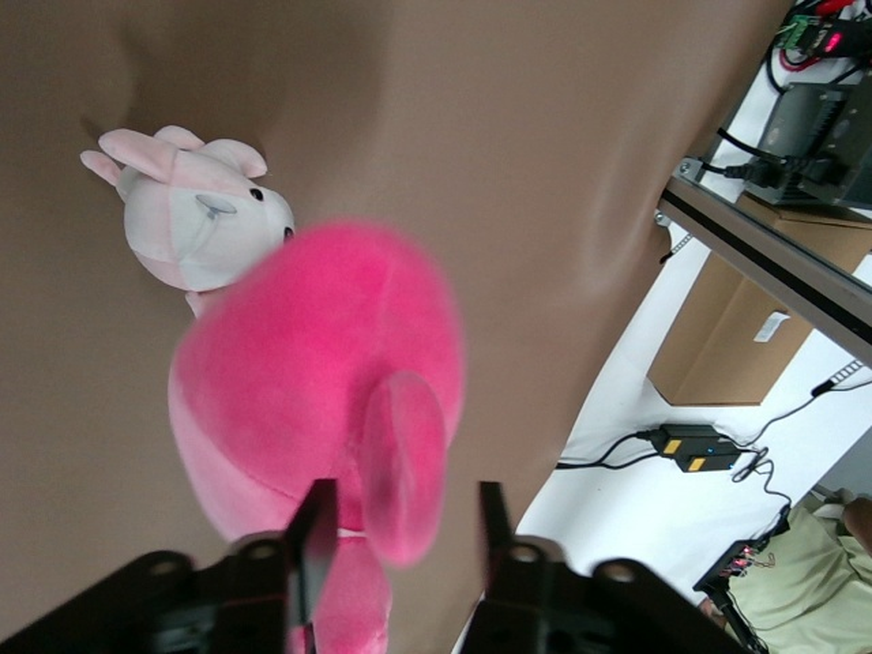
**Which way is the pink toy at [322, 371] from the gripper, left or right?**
left

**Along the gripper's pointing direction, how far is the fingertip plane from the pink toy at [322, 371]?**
roughly 0.028 m

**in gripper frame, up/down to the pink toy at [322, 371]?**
0.046 m up

